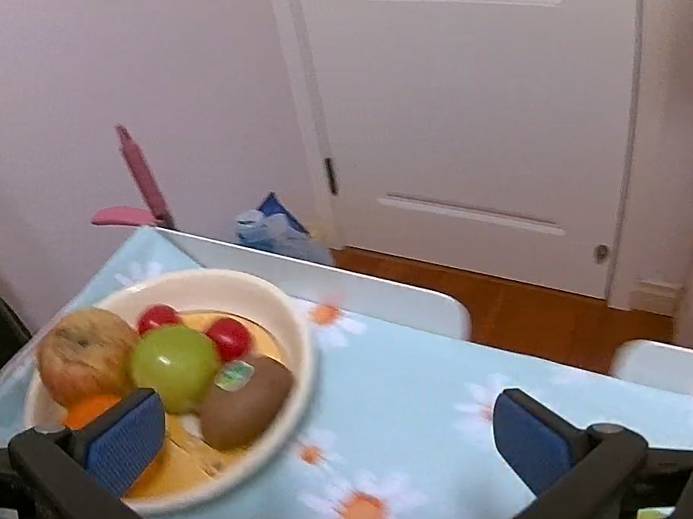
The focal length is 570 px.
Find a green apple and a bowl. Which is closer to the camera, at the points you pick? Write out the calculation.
Green apple: pixel (174, 362), depth ≈ 33.4 cm
Bowl: pixel (246, 296), depth ≈ 41.1 cm
Comparison: 33.4 < 41.1
Closer to the camera: green apple
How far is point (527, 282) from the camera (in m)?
1.45
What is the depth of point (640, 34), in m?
0.90
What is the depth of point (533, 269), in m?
1.41
